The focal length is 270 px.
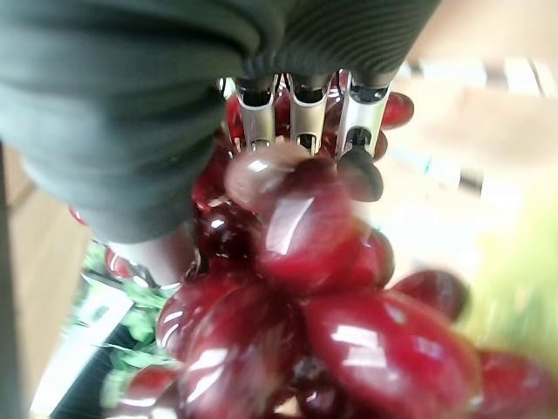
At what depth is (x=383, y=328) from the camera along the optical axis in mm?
64

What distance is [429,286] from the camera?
110 mm

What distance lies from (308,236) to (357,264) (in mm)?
16

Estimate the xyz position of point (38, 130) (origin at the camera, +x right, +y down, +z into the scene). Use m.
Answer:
(-0.043, -0.017, 0.052)

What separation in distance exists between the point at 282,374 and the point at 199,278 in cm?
4.3

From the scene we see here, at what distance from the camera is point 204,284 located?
0.093 meters

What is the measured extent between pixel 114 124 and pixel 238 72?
32mm

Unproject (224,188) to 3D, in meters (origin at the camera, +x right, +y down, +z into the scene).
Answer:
(-0.017, -0.014, 0.115)

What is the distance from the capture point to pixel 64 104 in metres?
0.048

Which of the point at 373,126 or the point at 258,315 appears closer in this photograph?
the point at 258,315

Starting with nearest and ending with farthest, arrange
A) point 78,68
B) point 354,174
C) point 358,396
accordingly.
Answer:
point 78,68 → point 358,396 → point 354,174

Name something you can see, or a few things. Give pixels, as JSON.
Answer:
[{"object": "red grapes", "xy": [331, 296]}]

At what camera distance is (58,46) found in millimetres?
41

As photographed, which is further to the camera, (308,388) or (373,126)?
(373,126)

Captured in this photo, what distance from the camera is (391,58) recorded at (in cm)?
8.5

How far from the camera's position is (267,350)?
0.069 metres

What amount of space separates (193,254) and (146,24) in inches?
2.61

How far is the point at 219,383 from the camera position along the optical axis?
0.065 m
